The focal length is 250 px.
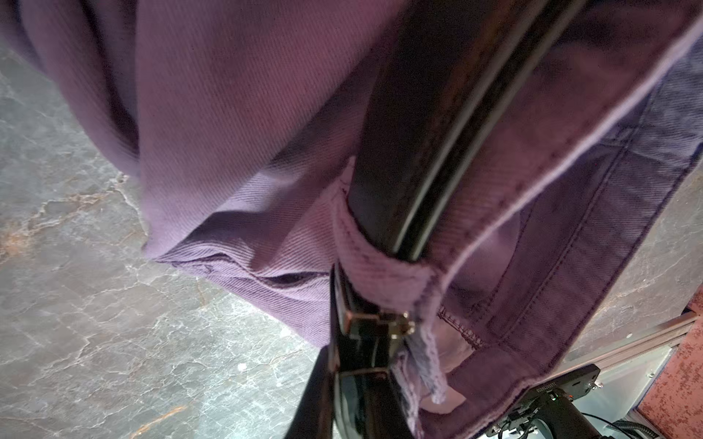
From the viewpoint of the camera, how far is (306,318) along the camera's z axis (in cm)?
17.2

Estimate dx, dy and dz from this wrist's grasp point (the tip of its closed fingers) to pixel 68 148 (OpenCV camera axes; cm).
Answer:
(-14.3, -8.3, 2.9)

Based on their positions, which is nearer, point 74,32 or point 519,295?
point 74,32

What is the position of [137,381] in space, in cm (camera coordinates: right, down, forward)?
(-16.7, 12.1, 19.3)

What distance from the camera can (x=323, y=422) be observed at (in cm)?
6.1

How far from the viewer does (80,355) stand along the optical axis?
172 millimetres

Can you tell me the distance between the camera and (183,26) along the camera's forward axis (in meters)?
0.085

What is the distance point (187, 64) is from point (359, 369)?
0.115 m

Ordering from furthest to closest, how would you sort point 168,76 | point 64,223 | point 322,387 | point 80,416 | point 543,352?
point 80,416
point 543,352
point 64,223
point 168,76
point 322,387

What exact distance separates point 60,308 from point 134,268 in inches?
2.04

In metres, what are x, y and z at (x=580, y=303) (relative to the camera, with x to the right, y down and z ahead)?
(0.149, 0.052, 0.158)

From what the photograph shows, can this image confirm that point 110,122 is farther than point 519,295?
No

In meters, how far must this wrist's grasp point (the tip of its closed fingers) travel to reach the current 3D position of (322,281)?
0.057

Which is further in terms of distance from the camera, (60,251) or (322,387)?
(60,251)

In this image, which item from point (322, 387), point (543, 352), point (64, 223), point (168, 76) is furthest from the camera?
point (543, 352)

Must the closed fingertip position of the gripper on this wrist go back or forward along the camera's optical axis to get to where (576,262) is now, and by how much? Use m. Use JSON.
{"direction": "forward", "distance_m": 0.066}

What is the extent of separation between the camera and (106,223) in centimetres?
14.3

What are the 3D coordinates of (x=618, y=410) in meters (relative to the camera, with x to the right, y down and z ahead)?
(0.580, 0.390, 0.528)

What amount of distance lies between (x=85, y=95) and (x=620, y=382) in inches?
31.38

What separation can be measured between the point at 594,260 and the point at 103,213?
299 millimetres

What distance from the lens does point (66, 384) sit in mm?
179

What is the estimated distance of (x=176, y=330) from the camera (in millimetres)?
183

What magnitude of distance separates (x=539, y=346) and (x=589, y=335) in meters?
0.308

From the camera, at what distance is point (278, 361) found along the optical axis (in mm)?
223

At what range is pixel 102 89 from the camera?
0.341 feet

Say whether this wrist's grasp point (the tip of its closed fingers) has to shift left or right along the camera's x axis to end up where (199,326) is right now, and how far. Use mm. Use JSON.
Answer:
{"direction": "left", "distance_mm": 114}

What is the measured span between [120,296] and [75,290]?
0.074 feet
